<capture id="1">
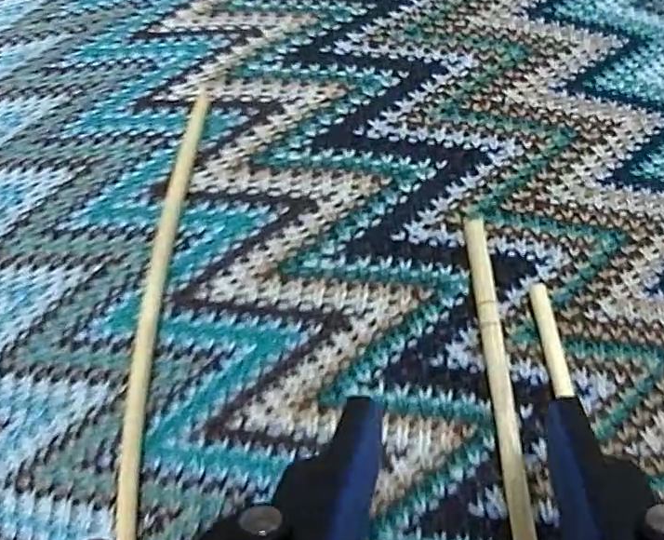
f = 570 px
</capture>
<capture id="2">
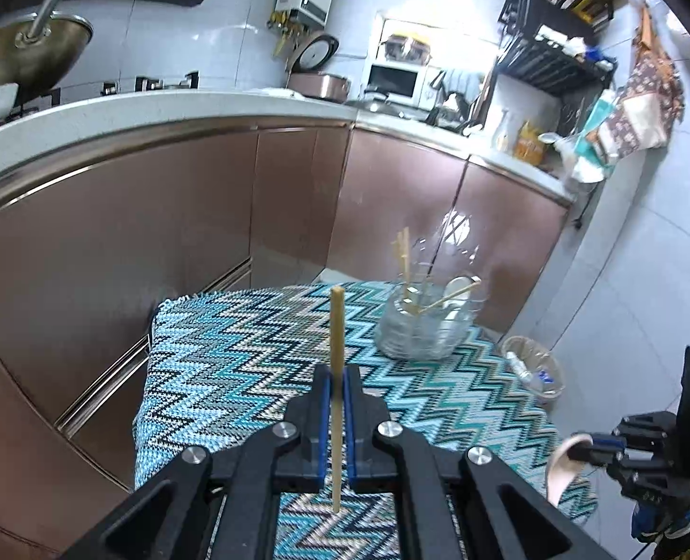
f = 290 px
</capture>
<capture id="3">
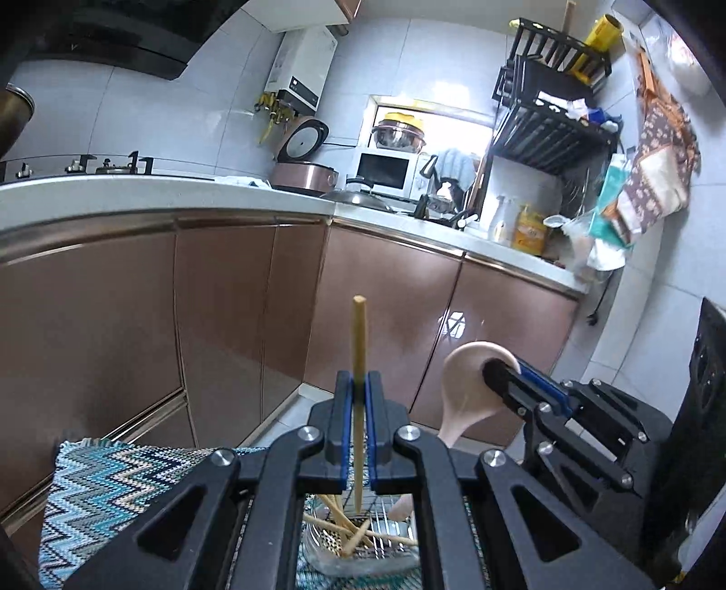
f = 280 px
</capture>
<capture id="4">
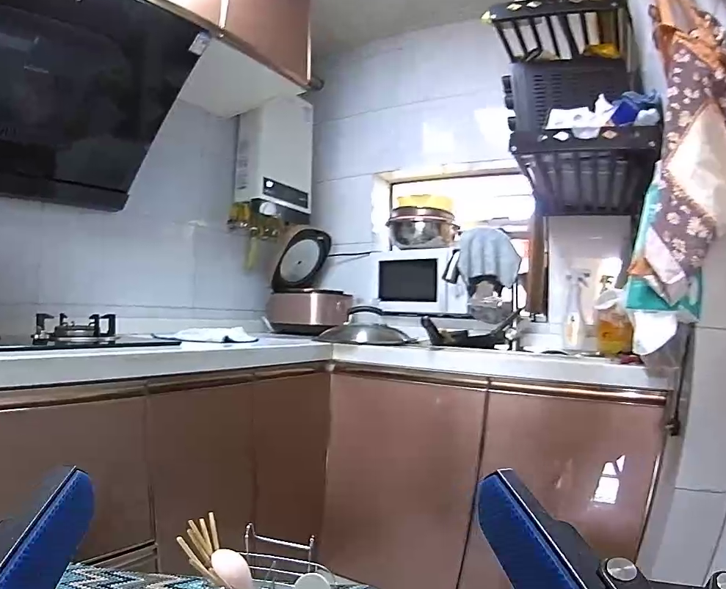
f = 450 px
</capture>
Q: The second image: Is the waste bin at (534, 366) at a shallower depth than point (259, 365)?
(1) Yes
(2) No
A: 2
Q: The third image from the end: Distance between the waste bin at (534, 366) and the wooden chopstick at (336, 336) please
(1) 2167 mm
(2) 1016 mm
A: 2
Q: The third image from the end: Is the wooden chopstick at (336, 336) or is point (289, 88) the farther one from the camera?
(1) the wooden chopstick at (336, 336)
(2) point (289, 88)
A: 2
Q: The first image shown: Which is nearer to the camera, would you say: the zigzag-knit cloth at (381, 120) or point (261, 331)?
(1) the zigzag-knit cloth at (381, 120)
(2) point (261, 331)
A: 2
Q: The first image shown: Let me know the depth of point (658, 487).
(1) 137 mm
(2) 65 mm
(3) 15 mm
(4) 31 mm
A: 1
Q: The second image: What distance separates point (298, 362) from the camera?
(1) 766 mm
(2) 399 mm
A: 2
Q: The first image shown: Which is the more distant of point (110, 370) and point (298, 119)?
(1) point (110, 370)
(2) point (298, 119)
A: 2
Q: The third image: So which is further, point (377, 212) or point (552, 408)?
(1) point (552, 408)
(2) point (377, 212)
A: 2
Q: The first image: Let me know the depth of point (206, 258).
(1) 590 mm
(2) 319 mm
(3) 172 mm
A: 3
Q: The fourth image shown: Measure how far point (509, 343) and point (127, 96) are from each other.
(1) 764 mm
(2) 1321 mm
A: 2
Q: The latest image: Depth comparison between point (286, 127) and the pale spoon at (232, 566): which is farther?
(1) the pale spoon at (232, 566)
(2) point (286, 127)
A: 2
